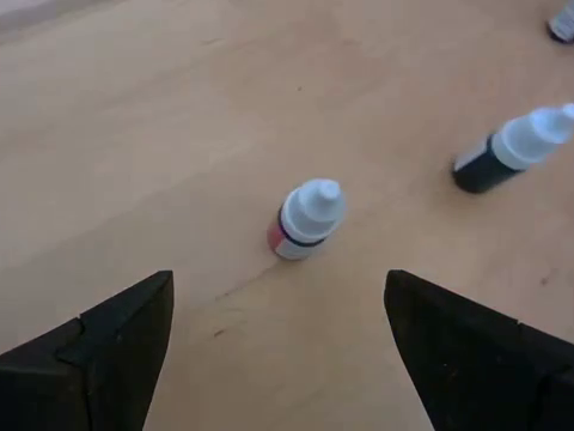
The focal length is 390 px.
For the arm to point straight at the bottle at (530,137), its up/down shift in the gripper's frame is 4 centimeters up.
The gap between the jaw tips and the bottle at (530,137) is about 11 centimeters.
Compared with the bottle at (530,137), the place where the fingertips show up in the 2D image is lower.
